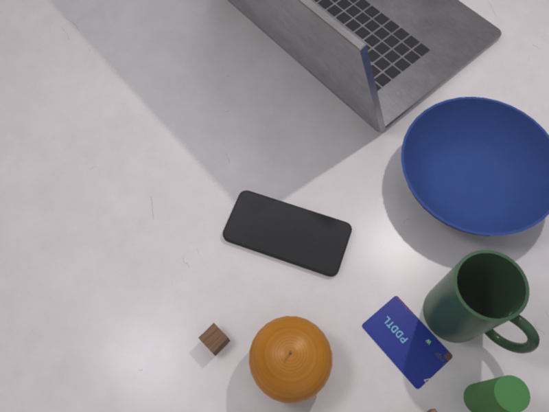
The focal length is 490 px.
Prompt: Is the surface at (286, 371) nearer the camera than the surface at (460, 8), or is it the reverse?
A) the surface at (286, 371)
B) the surface at (460, 8)
Response: A

Prompt: Work out whether the card at (407, 342) or the bowl at (478, 166) is the more distant one.
A) the card
B) the bowl
Response: B

Prompt: What is the distance between the camera and the phone at (288, 233)?
A) 581 millimeters
B) 328 millimeters
Response: A

Prompt: the depth at the mug at (486, 295)?
A) 247 millimeters
B) 2340 millimeters
C) 523 millimeters
D) 1106 millimeters
Response: C

